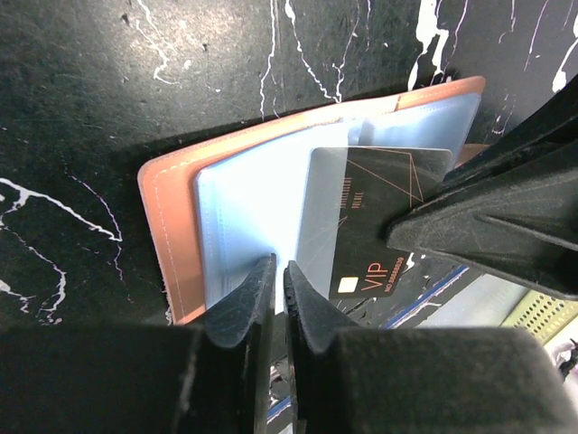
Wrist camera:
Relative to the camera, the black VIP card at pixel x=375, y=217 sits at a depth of 149 mm.
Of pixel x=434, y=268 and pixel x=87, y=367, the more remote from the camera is pixel x=434, y=268.
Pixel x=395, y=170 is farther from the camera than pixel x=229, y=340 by 71 mm.
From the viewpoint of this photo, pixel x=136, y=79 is 86 mm away.
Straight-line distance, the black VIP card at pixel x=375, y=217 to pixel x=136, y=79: 103 mm.
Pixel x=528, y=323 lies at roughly 735 mm from the camera.
